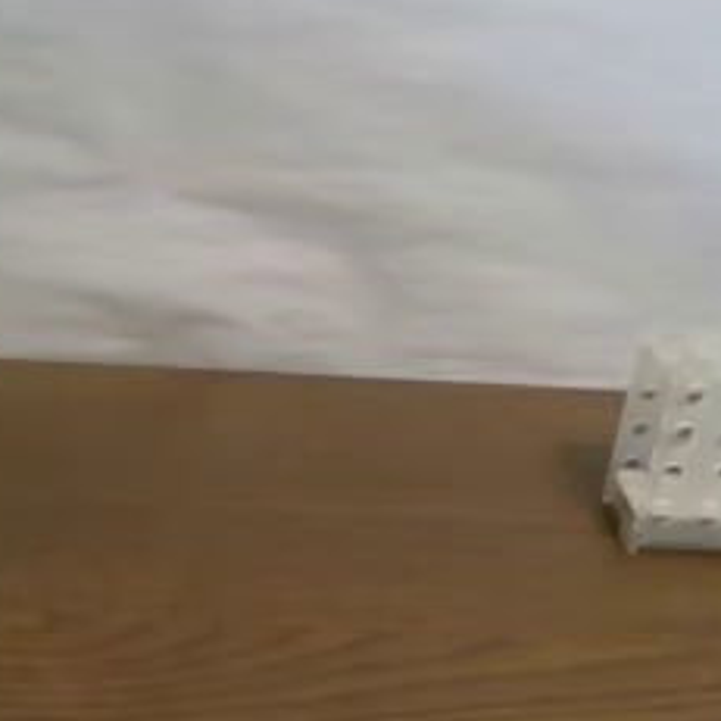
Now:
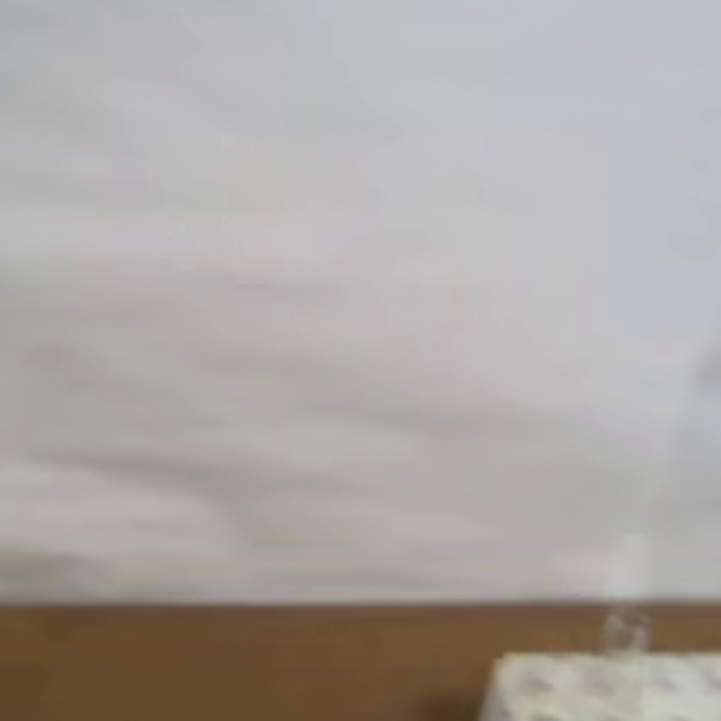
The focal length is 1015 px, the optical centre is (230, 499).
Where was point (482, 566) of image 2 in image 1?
[612, 343]
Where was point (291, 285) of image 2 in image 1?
[440, 7]
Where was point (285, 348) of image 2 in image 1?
[430, 77]
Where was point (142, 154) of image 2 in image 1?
out of view
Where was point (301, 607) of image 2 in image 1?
[430, 379]
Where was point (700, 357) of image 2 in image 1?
out of view
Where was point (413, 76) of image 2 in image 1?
out of view
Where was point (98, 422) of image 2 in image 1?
[248, 158]
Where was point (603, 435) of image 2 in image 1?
out of view
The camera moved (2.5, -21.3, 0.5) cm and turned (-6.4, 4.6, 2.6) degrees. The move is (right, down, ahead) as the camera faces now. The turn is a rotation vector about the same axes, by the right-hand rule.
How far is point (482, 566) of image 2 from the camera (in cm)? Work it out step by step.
Match in image 1: (612, 343)
Lens distortion: small
Corrected for the turn = (612, 343) rotated by (6.4, -4.6, -2.6) degrees = (520, 215)
Shift in y = 215 - 566 = -351 px
Pixels from centre = 215 - 499 = -284 px
Depth = (focal length · move down - pixels from centre · move ahead) / shift = (1015 · (-21.3) - (-284) · 0.5) / (-351) = (-21619.5 - (-142)) / (-351) = -21477.5 / (-351) = 61.2 cm
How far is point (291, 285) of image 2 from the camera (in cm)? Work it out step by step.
Match in image 1: (440, 7)
Lens distortion: small
Corrected for the turn = (440, 7) rotated by (6.4, -4.6, -2.6) degrees = (341, -142)
Shift in y = -142 - 285 = -427 px
Pixels from centre = -142 - 499 = -641 px
Depth = (focal length · move down - pixels from centre · move ahead) / shift = (1015 · (-21.3) - (-641) · 0.5) / (-427) = (-21619.5 - (-320.5)) / (-427) = -21299 / (-427) = 49.9 cm
